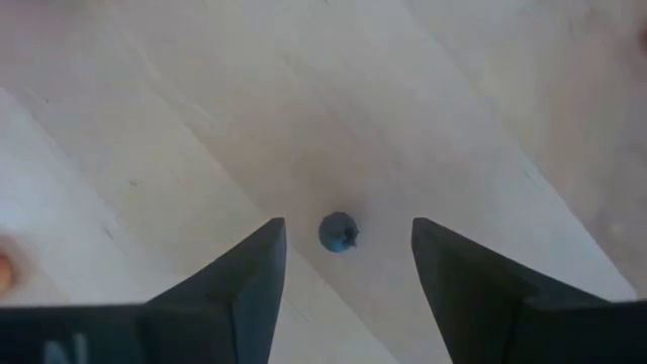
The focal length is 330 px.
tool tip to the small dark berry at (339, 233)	0.017 m
